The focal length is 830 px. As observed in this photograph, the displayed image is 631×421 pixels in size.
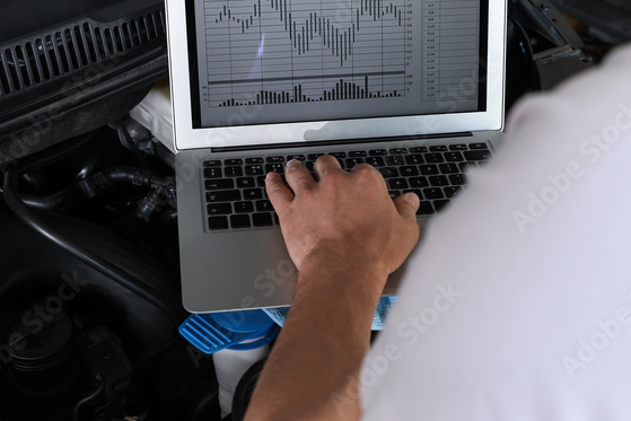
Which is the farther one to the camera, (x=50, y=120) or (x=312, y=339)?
(x=50, y=120)

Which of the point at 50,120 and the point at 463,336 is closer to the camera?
the point at 463,336

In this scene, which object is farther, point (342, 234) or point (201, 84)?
point (201, 84)

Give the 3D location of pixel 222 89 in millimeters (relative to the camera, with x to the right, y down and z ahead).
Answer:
(-114, -149, 1019)

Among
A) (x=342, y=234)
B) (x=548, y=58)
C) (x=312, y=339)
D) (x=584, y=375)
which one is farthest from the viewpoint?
(x=548, y=58)

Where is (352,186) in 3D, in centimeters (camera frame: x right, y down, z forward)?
(4, -2, 85)

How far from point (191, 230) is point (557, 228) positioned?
0.61 meters

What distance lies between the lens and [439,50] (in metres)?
1.05

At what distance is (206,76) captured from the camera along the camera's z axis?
1.01 m

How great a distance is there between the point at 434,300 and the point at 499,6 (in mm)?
730

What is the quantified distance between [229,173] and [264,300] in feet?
0.64

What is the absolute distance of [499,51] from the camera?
106cm

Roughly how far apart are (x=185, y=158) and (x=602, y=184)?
28.3 inches

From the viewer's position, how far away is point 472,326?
39 centimetres

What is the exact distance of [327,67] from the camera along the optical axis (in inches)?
40.3

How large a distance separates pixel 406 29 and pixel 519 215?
0.69m

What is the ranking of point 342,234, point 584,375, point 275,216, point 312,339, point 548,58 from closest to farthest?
1. point 584,375
2. point 312,339
3. point 342,234
4. point 275,216
5. point 548,58

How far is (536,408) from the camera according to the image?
0.38 m

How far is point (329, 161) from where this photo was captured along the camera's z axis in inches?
35.9

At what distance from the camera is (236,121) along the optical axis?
104 centimetres

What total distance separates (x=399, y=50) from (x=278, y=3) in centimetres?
16

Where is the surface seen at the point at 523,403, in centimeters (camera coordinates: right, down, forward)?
(9, 9, 38)

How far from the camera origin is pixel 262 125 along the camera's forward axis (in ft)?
3.40
